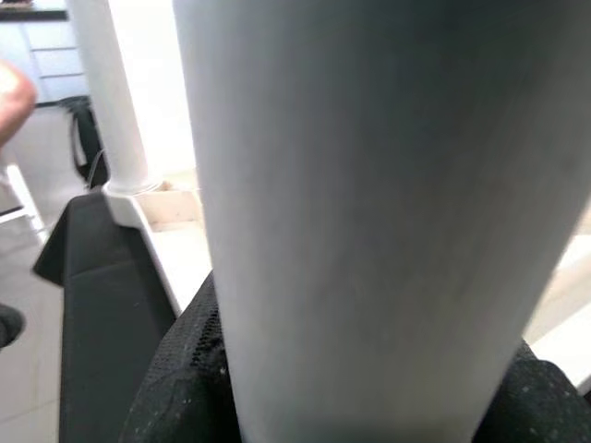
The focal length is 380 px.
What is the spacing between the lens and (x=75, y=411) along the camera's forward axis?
0.733ft

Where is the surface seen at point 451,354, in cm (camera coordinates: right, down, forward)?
(2.4, 2.1, 5.7)

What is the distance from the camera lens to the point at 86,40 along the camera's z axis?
32.1 cm

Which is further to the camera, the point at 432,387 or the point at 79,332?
the point at 79,332

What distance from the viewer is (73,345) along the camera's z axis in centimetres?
26.2

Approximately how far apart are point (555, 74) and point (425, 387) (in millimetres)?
48

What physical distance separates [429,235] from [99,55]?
0.38 metres

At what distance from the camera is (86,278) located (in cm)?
31.8

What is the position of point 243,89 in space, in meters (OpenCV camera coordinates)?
(-0.006, -0.015, 0.042)

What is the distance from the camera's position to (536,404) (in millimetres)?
63

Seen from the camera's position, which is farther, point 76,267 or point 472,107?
point 76,267

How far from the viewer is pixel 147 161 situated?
0.40 metres

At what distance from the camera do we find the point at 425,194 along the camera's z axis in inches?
1.74

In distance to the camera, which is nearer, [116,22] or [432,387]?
[432,387]

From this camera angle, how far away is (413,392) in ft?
0.20

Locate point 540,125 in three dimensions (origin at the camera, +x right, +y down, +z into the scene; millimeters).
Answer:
(26, -10, 39)

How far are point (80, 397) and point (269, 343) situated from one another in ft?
0.76

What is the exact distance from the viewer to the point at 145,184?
39.6 centimetres

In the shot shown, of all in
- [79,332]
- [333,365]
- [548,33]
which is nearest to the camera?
[548,33]

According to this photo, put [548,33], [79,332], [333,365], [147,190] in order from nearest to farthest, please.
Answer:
1. [548,33]
2. [333,365]
3. [79,332]
4. [147,190]

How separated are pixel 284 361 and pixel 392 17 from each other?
0.166 ft

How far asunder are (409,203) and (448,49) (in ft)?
0.06

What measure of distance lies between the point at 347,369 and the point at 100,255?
0.34 m
